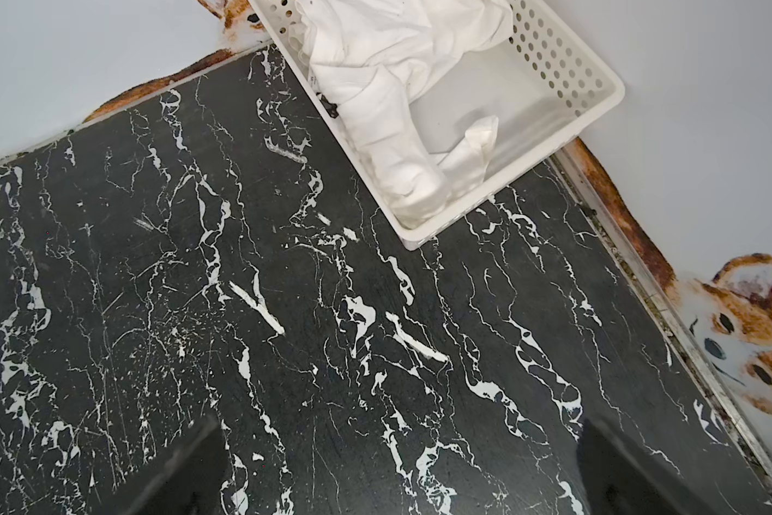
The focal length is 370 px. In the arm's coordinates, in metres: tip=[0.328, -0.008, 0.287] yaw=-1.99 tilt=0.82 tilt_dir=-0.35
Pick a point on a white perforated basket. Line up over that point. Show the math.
White perforated basket: at (540, 79)
Going straight down, the gripper lands at: (425, 386)
Gap right in the image ≈ 0.136 m
Gap up in the image ≈ 0.300 m
Image right, in the arm's axes = (cos(yaw), sin(yaw)) = (cos(-1.99), sin(-1.99)) = (-0.407, -0.913)
Image up, in the arm's axes = (-sin(yaw), cos(yaw)) = (0.913, -0.407)
Move = gap right · image right + gap up · image up = 0.136 · (-0.407, -0.913) + 0.300 · (0.913, -0.407) = (0.219, -0.246) m
Target = tip + move = (0.328, -0.008) + (0.219, -0.246) = (0.547, -0.254) m
Length of the move = √(0.219² + (-0.246)²) = 0.329 m
Already lined up (within 0.02 m)? 0.329 ≥ 0.02, so no
